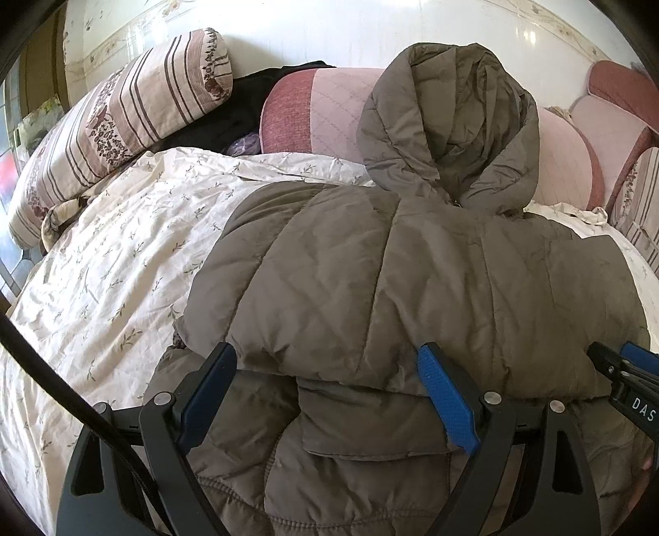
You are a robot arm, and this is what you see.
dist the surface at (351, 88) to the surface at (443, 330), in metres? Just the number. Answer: 0.404
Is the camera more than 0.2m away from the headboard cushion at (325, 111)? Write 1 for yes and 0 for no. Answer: 1
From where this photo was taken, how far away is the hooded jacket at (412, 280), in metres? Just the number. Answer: 0.129
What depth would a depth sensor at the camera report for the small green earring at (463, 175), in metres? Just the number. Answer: not in frame
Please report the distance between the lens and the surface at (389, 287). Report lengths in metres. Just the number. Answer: 0.127
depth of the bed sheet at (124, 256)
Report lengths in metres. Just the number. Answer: 0.260
